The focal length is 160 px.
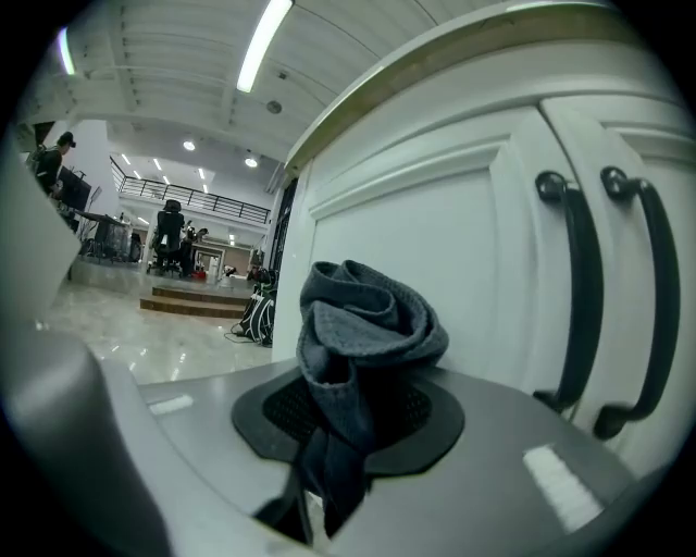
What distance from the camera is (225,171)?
181.13 inches

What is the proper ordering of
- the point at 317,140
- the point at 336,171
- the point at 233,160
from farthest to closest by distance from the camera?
1. the point at 233,160
2. the point at 317,140
3. the point at 336,171

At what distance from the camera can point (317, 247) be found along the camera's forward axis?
0.186 m

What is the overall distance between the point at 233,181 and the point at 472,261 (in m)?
7.745

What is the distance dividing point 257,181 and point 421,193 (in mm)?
7580

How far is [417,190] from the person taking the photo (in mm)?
100

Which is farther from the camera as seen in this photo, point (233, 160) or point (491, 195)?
point (233, 160)

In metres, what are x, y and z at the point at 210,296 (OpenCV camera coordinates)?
(-1.661, 0.252, 1.603)

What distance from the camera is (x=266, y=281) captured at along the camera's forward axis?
2683 mm

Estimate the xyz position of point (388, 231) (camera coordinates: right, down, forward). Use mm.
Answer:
(28, -32, 113)

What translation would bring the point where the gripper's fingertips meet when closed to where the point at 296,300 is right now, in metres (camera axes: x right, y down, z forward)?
(-0.060, -0.021, 0.094)

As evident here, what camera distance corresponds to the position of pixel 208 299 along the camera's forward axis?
5.203 ft

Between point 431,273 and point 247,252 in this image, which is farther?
point 247,252

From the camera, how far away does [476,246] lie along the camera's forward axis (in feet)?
0.225

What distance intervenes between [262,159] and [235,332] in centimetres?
612.8

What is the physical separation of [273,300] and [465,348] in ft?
4.026

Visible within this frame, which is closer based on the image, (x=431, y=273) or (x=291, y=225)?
(x=431, y=273)

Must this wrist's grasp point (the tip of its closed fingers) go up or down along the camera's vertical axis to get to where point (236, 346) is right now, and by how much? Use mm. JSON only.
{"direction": "down", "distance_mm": 438}

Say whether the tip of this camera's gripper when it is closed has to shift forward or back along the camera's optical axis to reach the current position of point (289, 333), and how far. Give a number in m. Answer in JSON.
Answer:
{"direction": "forward", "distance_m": 0.098}

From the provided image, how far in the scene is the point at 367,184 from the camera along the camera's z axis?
133mm

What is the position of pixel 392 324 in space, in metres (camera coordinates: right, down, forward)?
(0.023, 0.026, 0.083)

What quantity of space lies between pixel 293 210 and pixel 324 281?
214 mm

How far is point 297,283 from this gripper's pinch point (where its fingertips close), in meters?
0.122

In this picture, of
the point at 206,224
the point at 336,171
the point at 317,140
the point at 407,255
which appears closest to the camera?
the point at 407,255

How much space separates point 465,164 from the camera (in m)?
0.074

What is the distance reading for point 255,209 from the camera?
6022 mm

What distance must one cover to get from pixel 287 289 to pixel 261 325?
39.94 inches
